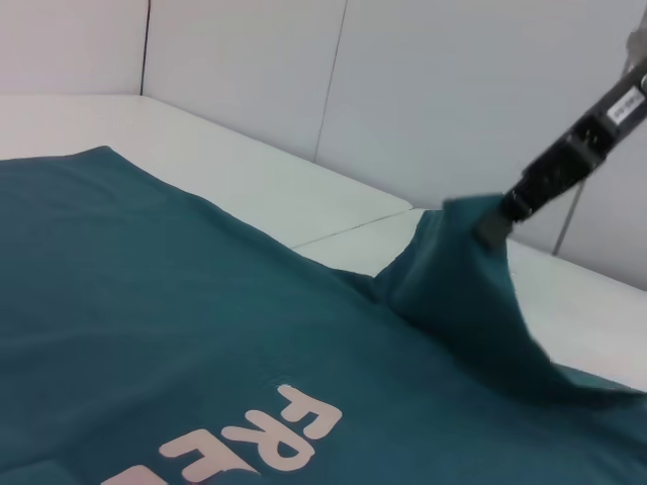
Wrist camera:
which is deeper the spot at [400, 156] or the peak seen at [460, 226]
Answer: spot at [400, 156]
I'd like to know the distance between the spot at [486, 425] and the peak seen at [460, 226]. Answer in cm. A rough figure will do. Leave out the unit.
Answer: 14
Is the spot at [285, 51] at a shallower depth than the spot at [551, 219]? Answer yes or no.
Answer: No.
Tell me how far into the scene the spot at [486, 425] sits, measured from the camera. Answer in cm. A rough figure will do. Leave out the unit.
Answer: 41
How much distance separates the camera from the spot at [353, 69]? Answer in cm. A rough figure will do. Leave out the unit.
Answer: 89
